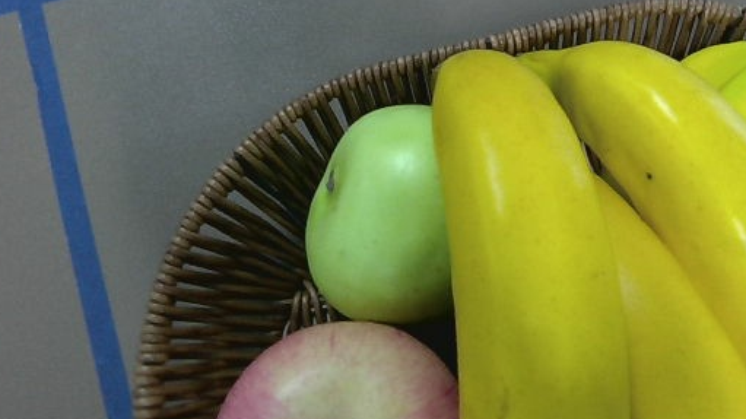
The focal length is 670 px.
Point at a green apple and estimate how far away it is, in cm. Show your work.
Position in the image: (374, 228)
Edge pixels: (362, 116), (385, 321)
Span in the image = sqrt((385 - 362)^2 + (321 - 116)^2) = 206 px
Physical span ≈ 6.5 cm
Depth = focal length * physical span / span in the image = 670 * 6.5 / 206 = 21.1 cm
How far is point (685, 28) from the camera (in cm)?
26.7
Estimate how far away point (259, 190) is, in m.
0.246
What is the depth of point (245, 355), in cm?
23.9
